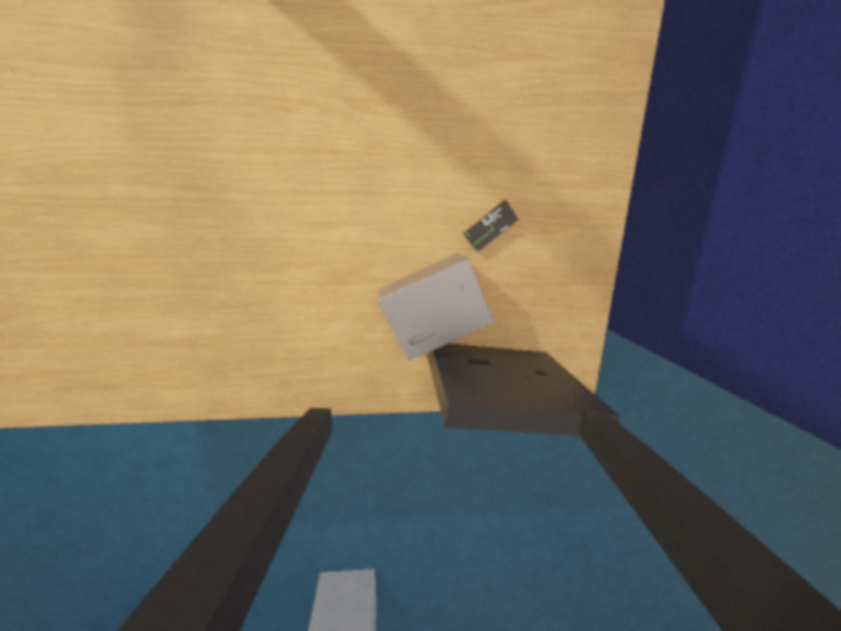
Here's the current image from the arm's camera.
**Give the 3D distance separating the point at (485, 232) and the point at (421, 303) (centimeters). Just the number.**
12.0

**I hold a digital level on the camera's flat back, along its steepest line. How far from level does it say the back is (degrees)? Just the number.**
17

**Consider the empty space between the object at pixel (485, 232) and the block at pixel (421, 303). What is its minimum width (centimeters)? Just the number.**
1.9

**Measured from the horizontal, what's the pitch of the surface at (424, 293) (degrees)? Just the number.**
0

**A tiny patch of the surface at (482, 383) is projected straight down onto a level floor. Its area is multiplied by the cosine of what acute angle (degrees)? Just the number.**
90

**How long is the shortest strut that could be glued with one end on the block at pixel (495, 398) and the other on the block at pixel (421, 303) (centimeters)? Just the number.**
1.3

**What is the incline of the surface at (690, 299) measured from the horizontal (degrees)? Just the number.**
90

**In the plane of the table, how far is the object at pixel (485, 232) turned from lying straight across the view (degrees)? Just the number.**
38

